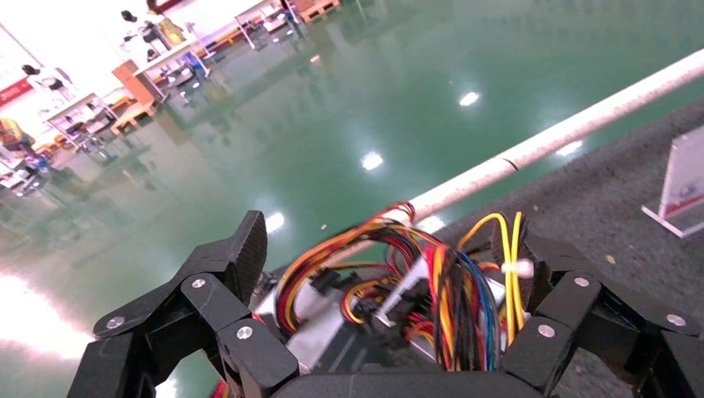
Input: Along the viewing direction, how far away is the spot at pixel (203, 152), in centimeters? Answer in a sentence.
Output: The spot at pixel (203, 152) has a depth from the camera of 382.1cm.
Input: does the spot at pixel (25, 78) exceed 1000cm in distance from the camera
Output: No.
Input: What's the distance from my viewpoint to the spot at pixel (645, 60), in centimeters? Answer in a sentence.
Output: From the viewpoint of this photo, the spot at pixel (645, 60) is 193.4cm away.
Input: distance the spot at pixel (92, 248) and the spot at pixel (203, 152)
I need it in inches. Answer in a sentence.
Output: Taking depth into account, the spot at pixel (92, 248) and the spot at pixel (203, 152) are 53.2in apart.
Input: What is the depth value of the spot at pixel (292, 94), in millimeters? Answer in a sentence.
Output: Seen from the camera, the spot at pixel (292, 94) lies at a depth of 4032mm.
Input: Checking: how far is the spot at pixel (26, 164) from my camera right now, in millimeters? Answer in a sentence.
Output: The spot at pixel (26, 164) sits 6532mm from the camera.
